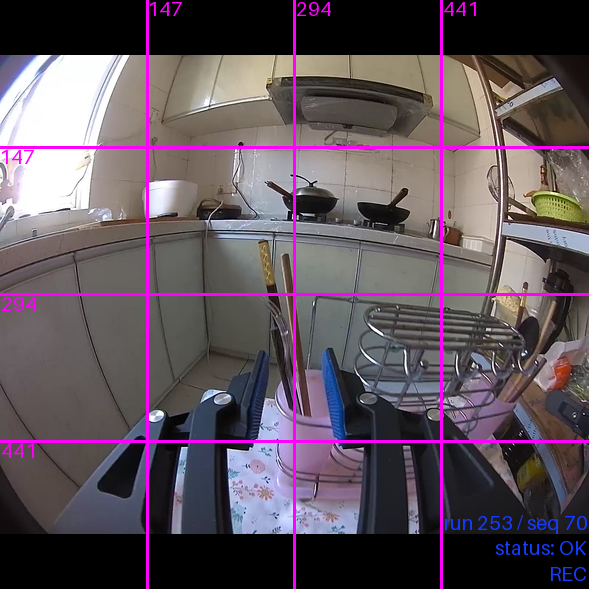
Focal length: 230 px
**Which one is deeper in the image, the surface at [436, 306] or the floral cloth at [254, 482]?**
surface at [436, 306]

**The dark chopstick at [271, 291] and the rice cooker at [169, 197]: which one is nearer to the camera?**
dark chopstick

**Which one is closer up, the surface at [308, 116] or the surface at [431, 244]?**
surface at [431, 244]

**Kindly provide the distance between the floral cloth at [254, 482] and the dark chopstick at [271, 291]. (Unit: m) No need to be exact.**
0.24

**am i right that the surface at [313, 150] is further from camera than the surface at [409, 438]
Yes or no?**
yes

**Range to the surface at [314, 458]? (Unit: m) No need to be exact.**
0.19

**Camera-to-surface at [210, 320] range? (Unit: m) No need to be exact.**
1.19

